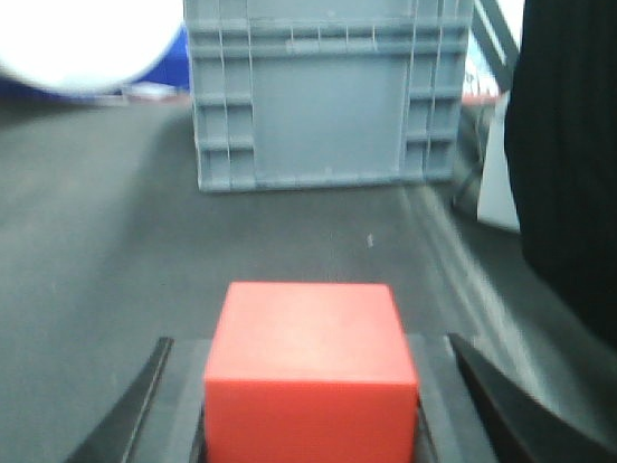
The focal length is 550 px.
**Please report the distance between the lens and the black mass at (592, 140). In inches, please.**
Maybe 14.8 in.

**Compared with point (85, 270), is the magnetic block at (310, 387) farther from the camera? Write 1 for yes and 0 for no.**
0

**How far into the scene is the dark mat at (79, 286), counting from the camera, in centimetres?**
Looks like 59.1 cm.

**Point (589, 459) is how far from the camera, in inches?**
Approximately 2.8 in.

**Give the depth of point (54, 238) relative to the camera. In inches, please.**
Depth: 27.4 in.

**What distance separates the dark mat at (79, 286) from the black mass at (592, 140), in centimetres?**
Estimated: 49.9 cm.

